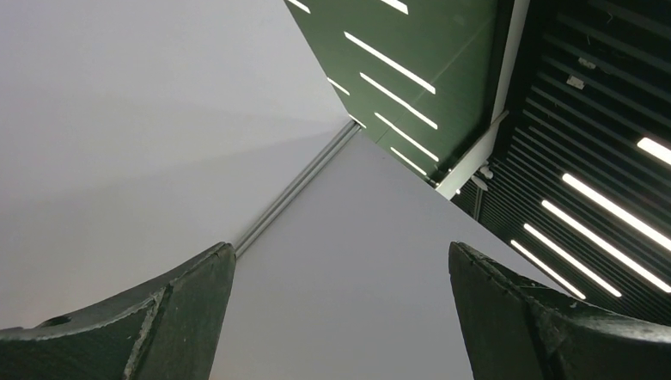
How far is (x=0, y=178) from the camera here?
0.555m

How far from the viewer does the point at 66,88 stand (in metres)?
0.542

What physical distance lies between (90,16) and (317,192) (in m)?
0.682

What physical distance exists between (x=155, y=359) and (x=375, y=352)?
91.7 cm

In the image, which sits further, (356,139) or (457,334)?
(356,139)

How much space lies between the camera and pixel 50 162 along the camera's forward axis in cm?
59.3

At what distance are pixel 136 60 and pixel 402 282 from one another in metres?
0.744

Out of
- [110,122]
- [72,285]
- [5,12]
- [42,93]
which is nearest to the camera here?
[5,12]

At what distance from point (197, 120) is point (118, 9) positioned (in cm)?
25.2

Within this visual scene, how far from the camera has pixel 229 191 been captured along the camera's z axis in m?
0.967

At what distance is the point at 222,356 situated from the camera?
1.025 meters

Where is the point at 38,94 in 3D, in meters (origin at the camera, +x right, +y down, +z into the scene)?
(-0.418, -0.135, 0.521)

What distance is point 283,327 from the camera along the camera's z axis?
3.271 feet

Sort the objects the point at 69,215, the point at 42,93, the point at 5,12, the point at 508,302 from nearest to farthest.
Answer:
the point at 508,302 → the point at 5,12 → the point at 42,93 → the point at 69,215

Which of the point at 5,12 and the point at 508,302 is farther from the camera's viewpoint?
the point at 5,12

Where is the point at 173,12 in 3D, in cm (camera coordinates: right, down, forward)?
(-25.3, -27.7, 58.0)

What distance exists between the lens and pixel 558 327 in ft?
0.226

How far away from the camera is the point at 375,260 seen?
975mm

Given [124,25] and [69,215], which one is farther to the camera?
[69,215]

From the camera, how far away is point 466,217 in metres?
0.936

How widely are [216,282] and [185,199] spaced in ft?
2.660

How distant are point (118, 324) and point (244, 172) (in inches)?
35.98

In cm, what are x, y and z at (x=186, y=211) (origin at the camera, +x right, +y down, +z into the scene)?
(-36.1, 5.1, 89.8)
